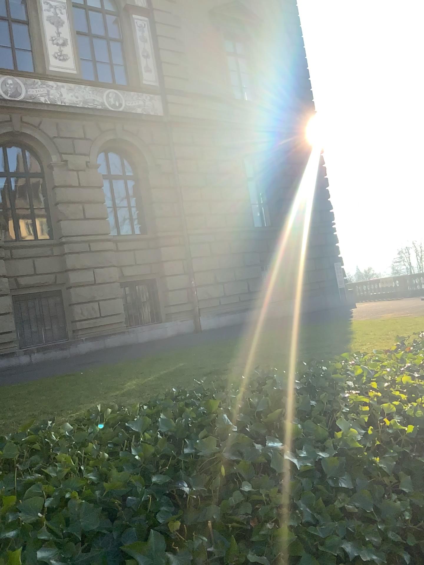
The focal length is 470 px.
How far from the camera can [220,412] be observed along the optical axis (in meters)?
1.27

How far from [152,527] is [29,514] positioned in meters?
0.23

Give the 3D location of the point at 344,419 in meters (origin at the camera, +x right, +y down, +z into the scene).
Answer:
(0.36, 0.39, 1.27)

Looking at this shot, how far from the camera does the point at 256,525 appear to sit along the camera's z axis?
2.93 feet

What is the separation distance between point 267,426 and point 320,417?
0.15 metres

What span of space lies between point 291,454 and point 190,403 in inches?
16.7

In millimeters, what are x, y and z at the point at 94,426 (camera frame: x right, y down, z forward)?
(-329, 424, 1331)

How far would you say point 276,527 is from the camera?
2.93 ft

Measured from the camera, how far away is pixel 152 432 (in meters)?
1.18

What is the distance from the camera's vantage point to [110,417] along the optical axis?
1465mm

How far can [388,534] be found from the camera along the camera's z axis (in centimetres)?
96

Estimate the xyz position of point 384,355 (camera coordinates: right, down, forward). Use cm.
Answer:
(68, 31, 184)

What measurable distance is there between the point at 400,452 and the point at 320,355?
2.42 feet

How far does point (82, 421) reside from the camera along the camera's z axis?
1401 mm

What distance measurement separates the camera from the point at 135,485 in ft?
3.22

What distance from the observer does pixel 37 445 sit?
128cm
